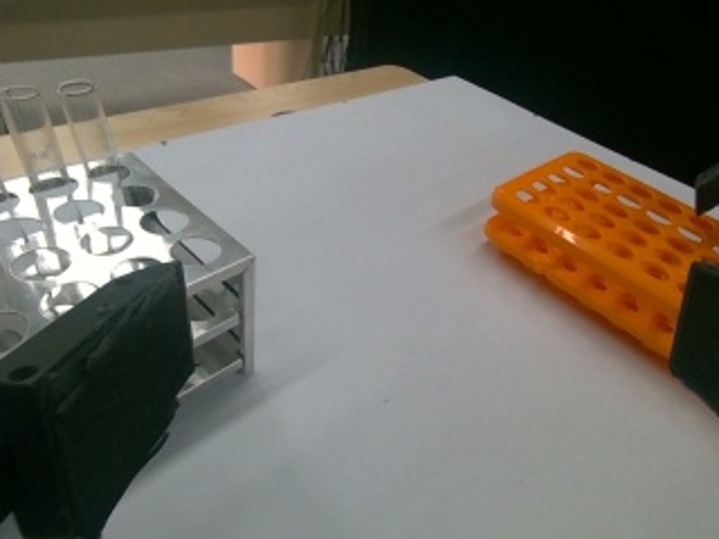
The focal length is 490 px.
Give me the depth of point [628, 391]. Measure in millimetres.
Close to 268 mm.
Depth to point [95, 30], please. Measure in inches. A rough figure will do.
It's about 54 in away.
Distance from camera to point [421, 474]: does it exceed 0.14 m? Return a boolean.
true
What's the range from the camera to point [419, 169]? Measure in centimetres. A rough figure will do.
43 cm or so.
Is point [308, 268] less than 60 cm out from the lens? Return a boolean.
true
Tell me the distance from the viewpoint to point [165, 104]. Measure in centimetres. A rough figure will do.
Its depth is about 195 cm.
